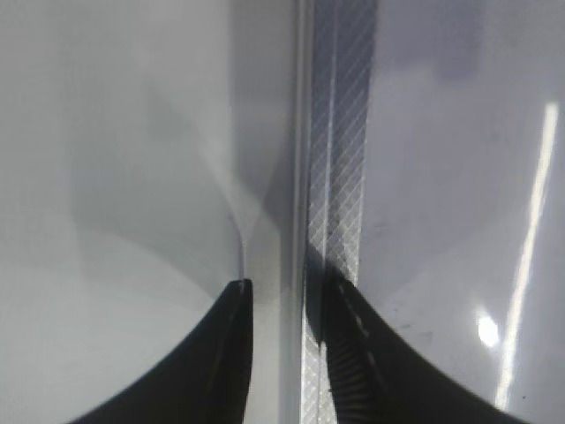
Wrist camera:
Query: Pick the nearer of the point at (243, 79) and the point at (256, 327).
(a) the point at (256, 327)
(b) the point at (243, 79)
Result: (b)
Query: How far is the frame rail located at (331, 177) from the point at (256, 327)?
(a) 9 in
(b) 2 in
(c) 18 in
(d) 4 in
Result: (b)
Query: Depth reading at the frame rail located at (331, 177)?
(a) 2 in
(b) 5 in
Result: (b)
